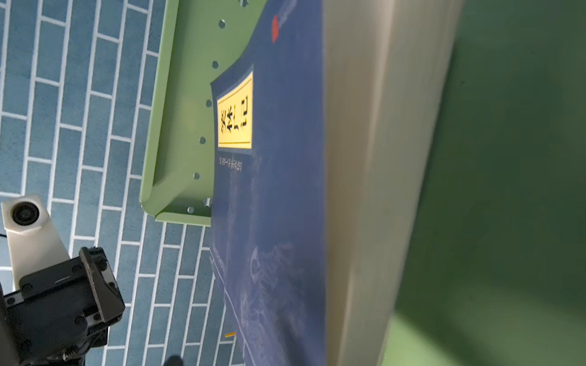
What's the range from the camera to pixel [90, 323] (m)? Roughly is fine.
Looks like 0.23 meters.
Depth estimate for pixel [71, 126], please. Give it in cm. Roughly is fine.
I'd estimate 49 centimeters.
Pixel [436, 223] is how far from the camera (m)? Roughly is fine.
I'd estimate 0.11 meters.
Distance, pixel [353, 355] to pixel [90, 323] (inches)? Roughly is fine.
Around 10 inches, point to point.
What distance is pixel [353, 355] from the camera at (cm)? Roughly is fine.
Depth: 6 centimeters.
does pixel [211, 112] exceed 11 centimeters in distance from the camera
Yes
